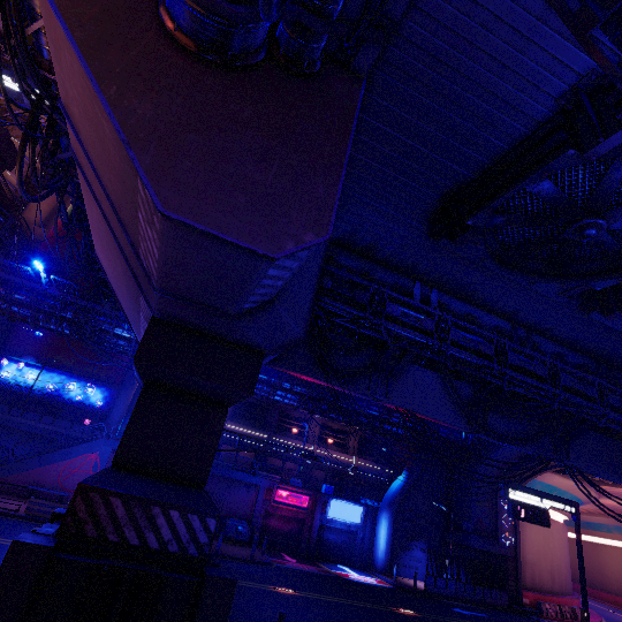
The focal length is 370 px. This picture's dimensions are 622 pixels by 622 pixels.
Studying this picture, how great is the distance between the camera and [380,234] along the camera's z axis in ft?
41.4

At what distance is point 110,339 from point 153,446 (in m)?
20.0

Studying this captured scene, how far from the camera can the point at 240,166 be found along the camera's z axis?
5.66 metres

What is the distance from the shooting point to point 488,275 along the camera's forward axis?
531 inches

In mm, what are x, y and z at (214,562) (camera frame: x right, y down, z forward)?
(-2249, 5833, 8534)

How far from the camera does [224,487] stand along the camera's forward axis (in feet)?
97.8

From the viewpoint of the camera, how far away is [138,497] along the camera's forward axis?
7.46 metres

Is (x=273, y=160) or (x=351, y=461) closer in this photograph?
(x=273, y=160)

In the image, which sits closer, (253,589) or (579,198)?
(579,198)

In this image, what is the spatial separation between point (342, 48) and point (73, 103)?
5396 mm

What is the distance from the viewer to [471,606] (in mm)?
27823

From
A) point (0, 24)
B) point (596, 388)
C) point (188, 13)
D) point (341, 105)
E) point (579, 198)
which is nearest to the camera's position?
point (188, 13)

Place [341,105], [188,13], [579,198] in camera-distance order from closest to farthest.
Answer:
[188,13], [341,105], [579,198]

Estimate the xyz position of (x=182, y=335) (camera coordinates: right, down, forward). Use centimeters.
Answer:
(-315, 60, 887)

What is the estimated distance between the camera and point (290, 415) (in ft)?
133

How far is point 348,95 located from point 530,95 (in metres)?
3.84

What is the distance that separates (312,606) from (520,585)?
24309 millimetres

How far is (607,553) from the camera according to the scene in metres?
58.8

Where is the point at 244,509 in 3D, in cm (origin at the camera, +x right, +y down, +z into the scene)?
(-544, 1612, 2993)

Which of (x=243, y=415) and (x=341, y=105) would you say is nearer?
(x=341, y=105)

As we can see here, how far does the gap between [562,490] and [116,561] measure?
43732 mm

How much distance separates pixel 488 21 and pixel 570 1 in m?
1.23

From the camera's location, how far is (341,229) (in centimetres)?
1280
